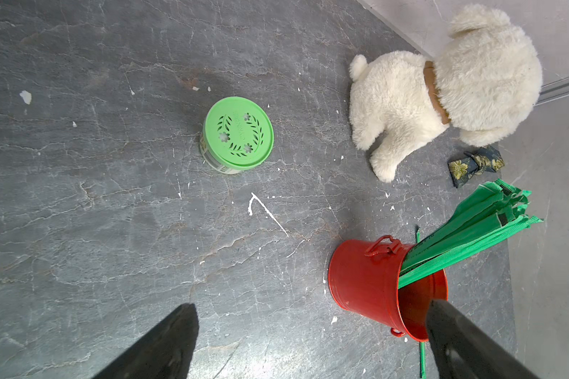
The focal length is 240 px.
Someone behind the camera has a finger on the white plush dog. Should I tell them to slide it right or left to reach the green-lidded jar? left
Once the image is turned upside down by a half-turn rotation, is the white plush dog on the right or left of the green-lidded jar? left
